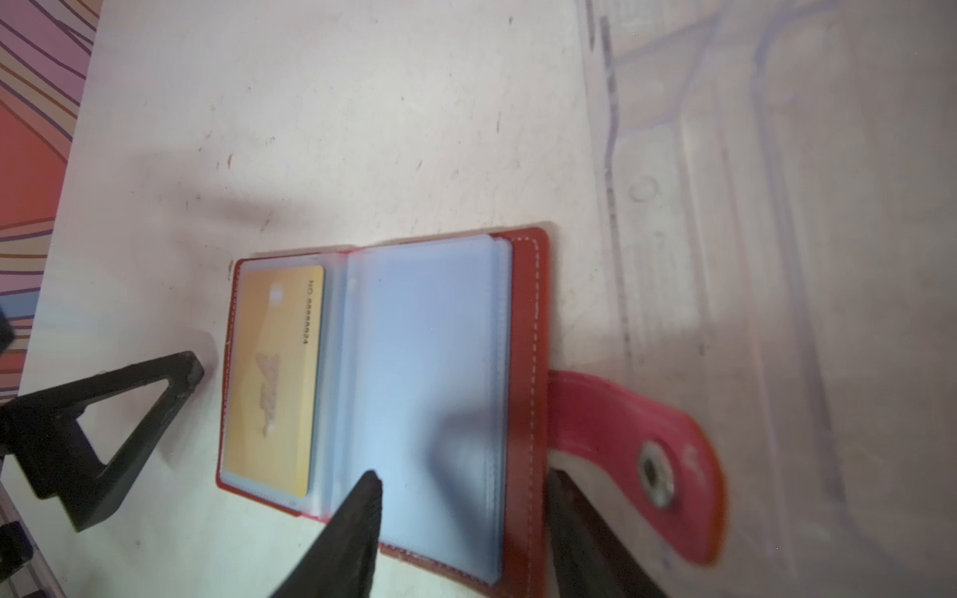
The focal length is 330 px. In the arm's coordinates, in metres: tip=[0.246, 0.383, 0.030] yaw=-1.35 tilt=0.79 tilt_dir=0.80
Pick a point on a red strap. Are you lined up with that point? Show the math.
Red strap: at (636, 450)
Where the gripper would land if lowered straight down: (474, 475)
Error right in the image ≈ 0.046 m
Error up in the image ≈ 0.011 m
Image right, in the arm's axes = (cos(yaw), sin(yaw)) = (cos(-1.35), sin(-1.35)) = (0.219, -0.976)
Image up, in the arm's axes = (-sin(yaw), cos(yaw)) = (0.976, 0.219)
Move = error right · image right + error up · image up = 0.046 · (0.219, -0.976) + 0.011 · (0.976, 0.219) = (0.021, -0.042) m
Goal = tip + move = (0.246, 0.383) + (0.021, -0.042) = (0.267, 0.341) m
Length of the move = √(0.021² + (-0.042)²) = 0.047 m
Lined up (within 0.02 m)? 0.047 ≥ 0.02, so no
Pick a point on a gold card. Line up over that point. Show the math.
Gold card: at (271, 377)
Where the gripper would land if lowered straight down: (474, 475)
Error right in the image ≈ -0.096 m
Error up in the image ≈ 0.027 m
Image right, in the arm's axes = (cos(yaw), sin(yaw)) = (cos(-1.35), sin(-1.35)) = (0.219, -0.976)
Image up, in the arm's axes = (-sin(yaw), cos(yaw)) = (0.976, 0.219)
Move = error right · image right + error up · image up = -0.096 · (0.219, -0.976) + 0.027 · (0.976, 0.219) = (0.005, 0.100) m
Goal = tip + move = (0.246, 0.383) + (0.005, 0.100) = (0.251, 0.483) m
Length of the move = √(0.005² + 0.100²) = 0.100 m
Already lined up (within 0.02 m)? 0.100 ≥ 0.02, so no
